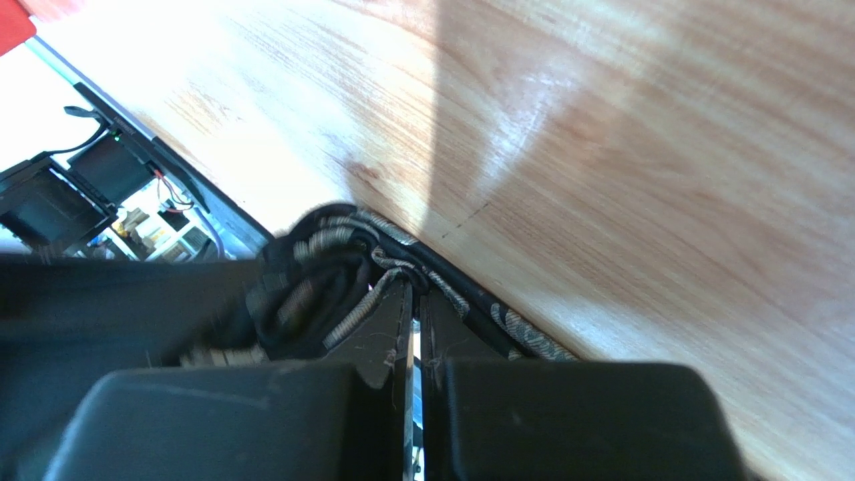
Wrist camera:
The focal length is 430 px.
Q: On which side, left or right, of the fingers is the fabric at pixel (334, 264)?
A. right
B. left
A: B. left
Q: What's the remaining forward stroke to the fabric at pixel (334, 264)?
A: 0.2in.
